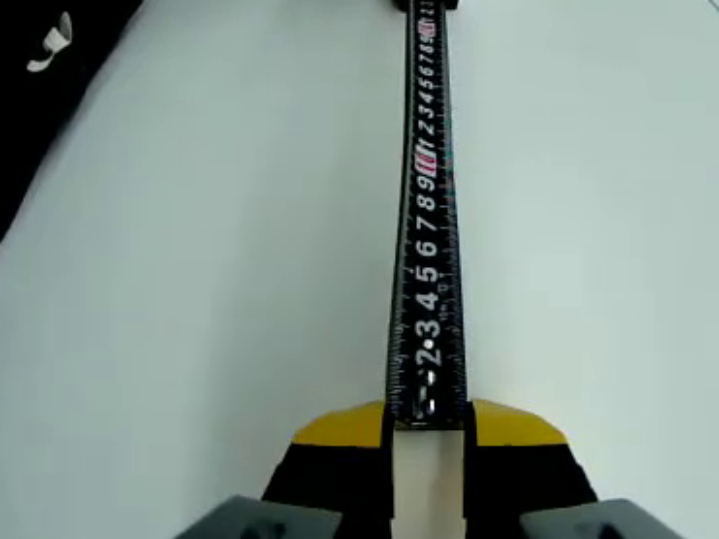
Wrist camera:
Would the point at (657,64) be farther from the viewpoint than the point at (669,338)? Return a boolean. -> true
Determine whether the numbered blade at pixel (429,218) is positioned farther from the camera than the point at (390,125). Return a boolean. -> false
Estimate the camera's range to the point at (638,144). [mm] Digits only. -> 151
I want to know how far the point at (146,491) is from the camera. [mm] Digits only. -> 136
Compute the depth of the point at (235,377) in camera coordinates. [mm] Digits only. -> 149
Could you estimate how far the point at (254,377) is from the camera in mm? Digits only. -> 148
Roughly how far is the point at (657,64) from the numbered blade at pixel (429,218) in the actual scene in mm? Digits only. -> 175
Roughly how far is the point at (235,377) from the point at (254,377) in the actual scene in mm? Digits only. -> 8
